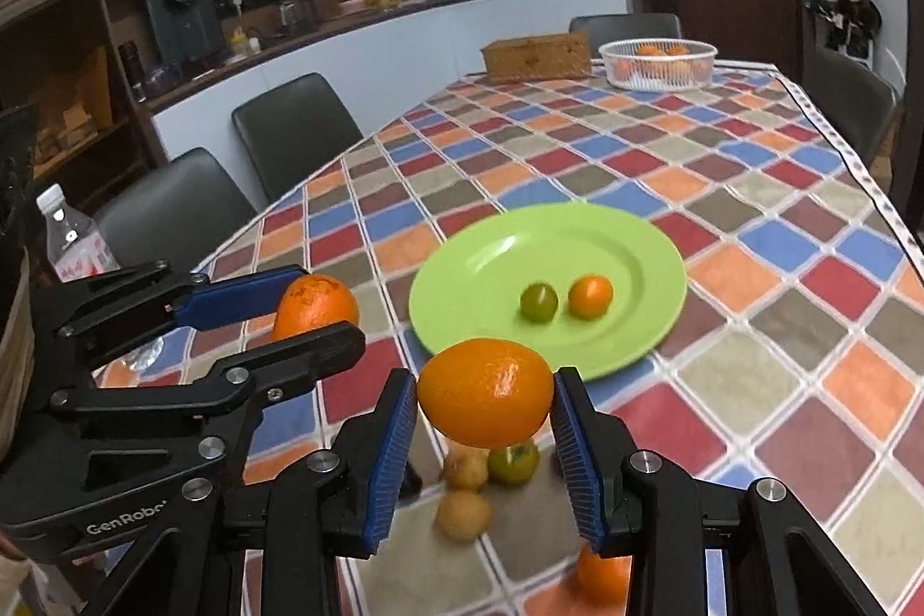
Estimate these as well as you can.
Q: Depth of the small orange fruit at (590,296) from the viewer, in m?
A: Looks like 0.299 metres.
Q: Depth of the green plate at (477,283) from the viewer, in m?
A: Looks like 0.369 metres.
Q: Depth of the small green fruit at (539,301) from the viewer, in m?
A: Looks like 0.310 metres.
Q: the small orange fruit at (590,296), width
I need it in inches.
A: My estimate is 1.3 inches.
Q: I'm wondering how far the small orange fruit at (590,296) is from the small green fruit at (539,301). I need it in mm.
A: roughly 37 millimetres
